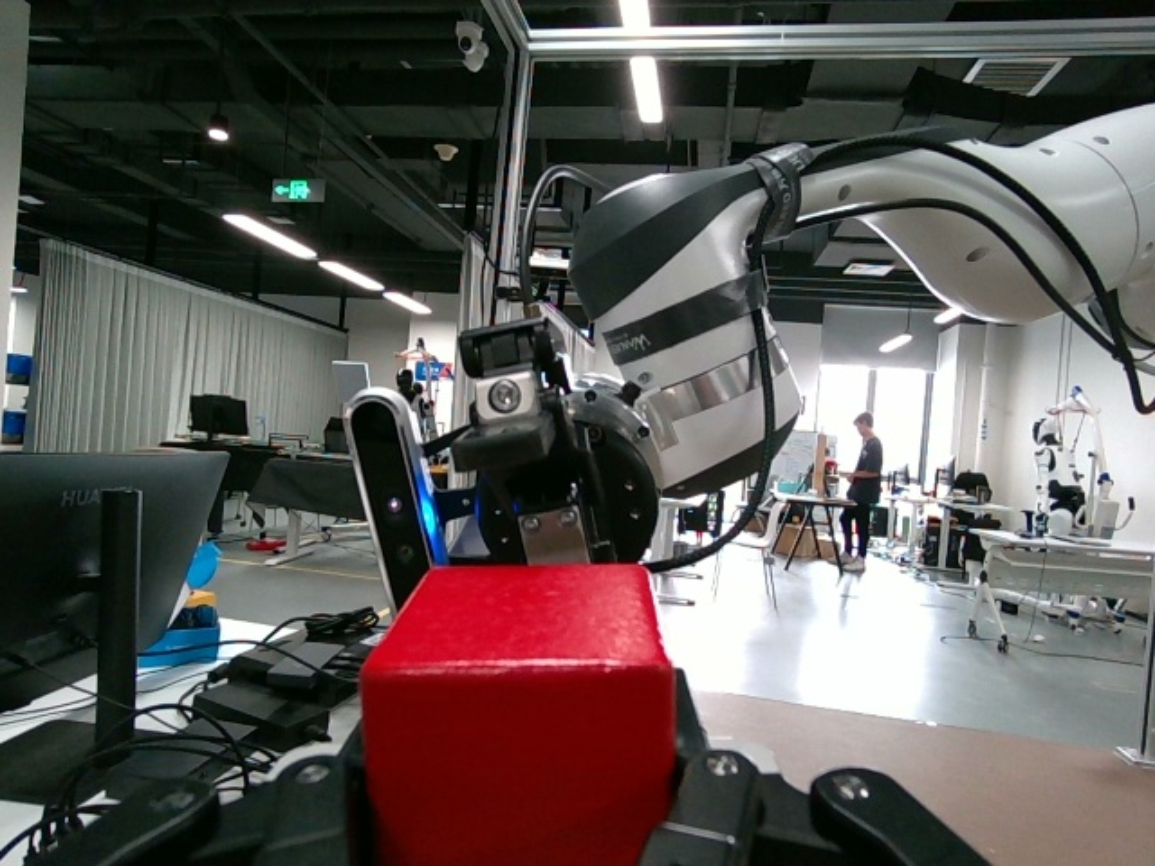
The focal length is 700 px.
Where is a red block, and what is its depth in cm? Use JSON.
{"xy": [518, 681], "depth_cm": 11.1}
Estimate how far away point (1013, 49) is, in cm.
118.7
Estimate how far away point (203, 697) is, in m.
1.021
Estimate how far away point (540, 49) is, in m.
1.346
